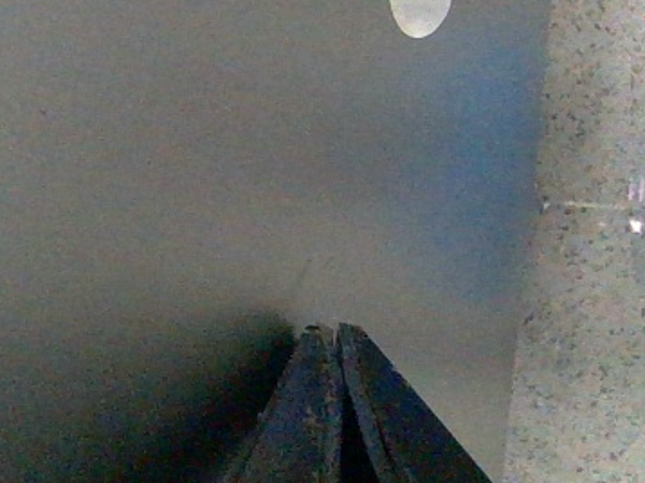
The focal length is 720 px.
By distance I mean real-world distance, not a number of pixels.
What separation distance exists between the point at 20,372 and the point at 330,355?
0.03 m

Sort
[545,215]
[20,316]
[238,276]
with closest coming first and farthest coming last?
[20,316] < [238,276] < [545,215]

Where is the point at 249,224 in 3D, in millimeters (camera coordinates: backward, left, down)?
(-93, 10, -2)

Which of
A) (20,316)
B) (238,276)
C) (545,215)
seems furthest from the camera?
(545,215)

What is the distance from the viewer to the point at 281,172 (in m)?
0.10

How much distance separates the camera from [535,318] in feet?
0.79

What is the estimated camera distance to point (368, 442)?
0.265ft

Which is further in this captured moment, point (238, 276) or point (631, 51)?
point (631, 51)

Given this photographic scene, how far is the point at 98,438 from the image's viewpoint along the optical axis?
0.260ft

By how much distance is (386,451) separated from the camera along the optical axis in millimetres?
77

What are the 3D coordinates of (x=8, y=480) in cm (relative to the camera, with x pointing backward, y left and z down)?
(-7.2, 3.2, 2.4)

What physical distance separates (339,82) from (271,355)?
0.04 meters

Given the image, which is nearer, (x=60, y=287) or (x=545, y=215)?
(x=60, y=287)

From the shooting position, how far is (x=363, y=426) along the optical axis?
0.269 feet

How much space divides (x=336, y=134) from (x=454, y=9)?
0.148ft

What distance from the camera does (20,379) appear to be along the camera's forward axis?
71mm

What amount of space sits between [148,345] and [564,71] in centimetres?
19.0

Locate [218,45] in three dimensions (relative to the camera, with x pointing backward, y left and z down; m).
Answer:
(-0.084, 0.012, -0.024)

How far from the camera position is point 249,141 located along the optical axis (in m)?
0.09

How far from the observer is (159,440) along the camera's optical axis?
8.6 cm

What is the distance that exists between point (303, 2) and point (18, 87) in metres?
0.04

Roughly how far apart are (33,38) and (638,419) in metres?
0.26
